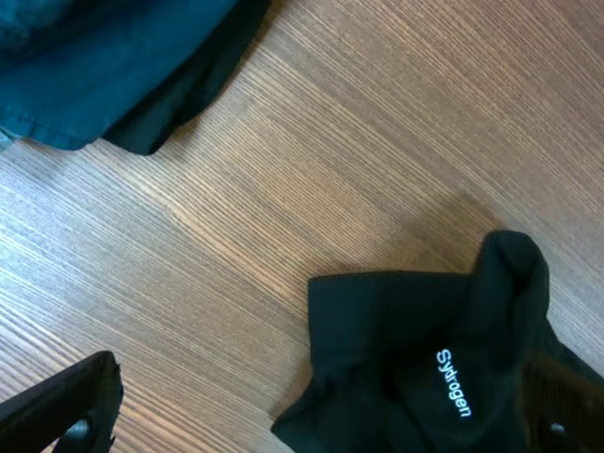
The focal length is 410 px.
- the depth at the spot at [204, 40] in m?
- 0.237 m
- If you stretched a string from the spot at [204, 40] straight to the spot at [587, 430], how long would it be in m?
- 0.245 m
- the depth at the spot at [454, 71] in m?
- 0.278 m
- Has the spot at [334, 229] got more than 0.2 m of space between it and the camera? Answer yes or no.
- yes
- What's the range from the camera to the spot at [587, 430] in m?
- 0.069 m
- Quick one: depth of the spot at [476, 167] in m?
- 0.295 m
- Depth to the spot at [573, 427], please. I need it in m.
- 0.073 m
